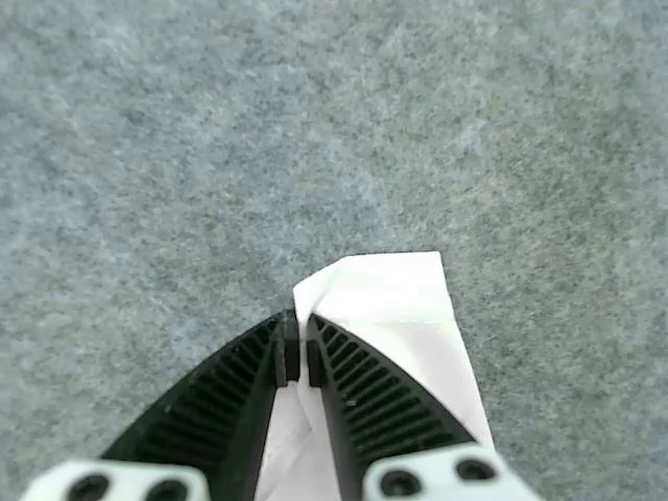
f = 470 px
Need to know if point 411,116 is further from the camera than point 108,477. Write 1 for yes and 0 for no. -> 1
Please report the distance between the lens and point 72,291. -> 120 millimeters
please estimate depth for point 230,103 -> 116 millimeters
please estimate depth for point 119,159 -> 116 millimeters
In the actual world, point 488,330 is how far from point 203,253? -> 79 millimeters
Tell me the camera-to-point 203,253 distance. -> 121 millimeters
